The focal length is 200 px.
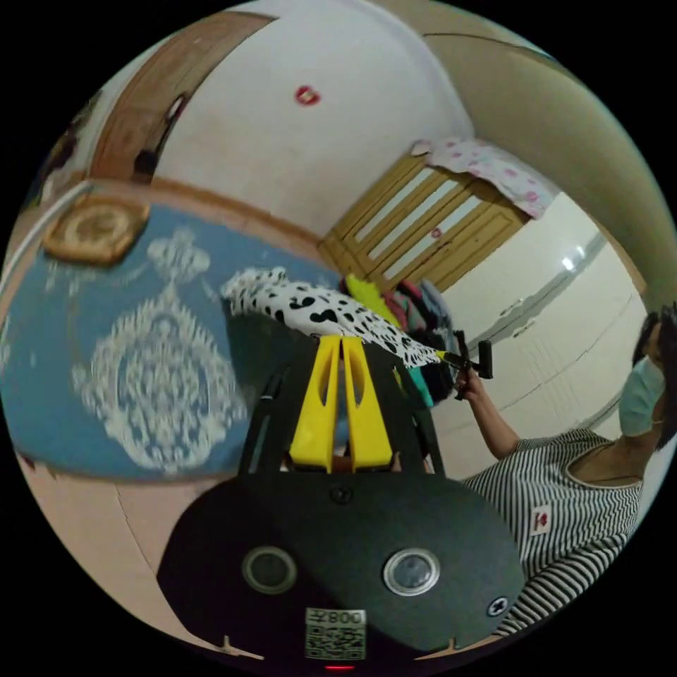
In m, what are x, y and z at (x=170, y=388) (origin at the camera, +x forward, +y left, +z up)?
(0.340, 0.385, -0.100)

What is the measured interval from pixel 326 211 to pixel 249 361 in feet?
8.783

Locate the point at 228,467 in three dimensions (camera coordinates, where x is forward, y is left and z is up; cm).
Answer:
(35.7, 25.9, -28.1)

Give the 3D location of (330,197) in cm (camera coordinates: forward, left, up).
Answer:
(222.5, 14.8, 195.8)

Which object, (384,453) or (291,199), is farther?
(291,199)

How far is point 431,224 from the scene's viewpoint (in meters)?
1.770

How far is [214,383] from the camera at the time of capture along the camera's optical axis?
430 mm

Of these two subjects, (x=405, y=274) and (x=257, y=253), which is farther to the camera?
(x=405, y=274)

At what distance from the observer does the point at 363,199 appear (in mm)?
2323

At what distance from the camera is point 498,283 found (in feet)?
4.247

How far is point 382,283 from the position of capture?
2167 mm

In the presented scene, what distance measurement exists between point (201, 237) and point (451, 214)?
2.183m

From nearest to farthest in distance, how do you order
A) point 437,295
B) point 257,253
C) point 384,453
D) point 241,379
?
point 384,453
point 241,379
point 257,253
point 437,295

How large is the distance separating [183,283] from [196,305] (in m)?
0.098

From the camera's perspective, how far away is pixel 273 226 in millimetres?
2261

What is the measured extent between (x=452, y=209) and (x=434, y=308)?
4.183 feet

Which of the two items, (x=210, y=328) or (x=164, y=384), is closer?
(x=164, y=384)

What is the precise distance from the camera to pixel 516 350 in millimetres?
1193

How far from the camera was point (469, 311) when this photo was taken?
4.839 feet

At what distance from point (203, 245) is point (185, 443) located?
2.323 ft

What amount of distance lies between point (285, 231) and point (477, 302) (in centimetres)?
246.5

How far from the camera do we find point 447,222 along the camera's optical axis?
1.644 meters

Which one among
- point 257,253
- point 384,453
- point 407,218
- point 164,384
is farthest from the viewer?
point 407,218
